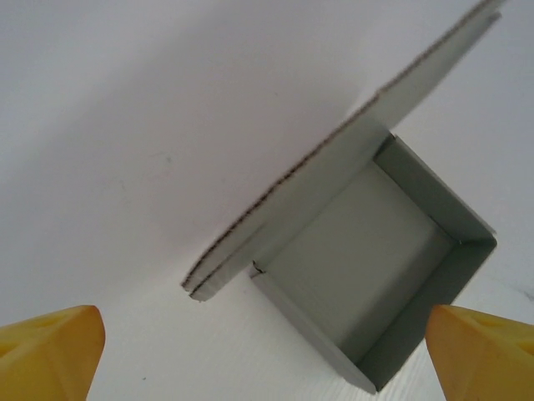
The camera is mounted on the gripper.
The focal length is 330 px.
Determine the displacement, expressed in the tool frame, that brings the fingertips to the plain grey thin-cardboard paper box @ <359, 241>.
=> Right by 2.8 inches, down by 2.9 inches, forward by 6.1 inches
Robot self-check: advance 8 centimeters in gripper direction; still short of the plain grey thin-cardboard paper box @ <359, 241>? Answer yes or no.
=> Yes
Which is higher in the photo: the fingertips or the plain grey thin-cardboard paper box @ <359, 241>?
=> The plain grey thin-cardboard paper box @ <359, 241>
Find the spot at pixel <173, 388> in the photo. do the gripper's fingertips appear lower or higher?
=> Higher
